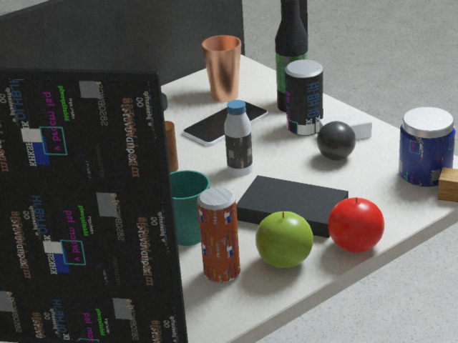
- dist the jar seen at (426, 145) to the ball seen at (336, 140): 0.16 m
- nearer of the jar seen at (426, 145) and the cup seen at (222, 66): The jar
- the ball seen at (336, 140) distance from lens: 1.61 m
